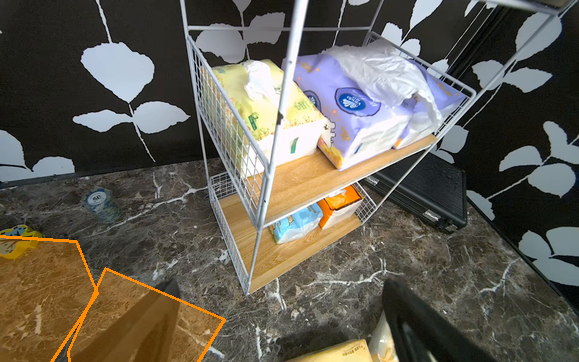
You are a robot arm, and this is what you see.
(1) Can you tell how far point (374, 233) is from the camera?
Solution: 482 millimetres
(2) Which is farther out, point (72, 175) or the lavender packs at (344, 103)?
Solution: point (72, 175)
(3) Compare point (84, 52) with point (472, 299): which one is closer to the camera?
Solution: point (84, 52)
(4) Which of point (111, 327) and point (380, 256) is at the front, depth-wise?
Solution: point (111, 327)
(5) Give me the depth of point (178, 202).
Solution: 439 millimetres
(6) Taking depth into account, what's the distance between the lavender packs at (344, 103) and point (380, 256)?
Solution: 378 millimetres
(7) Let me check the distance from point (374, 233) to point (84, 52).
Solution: 634 millimetres
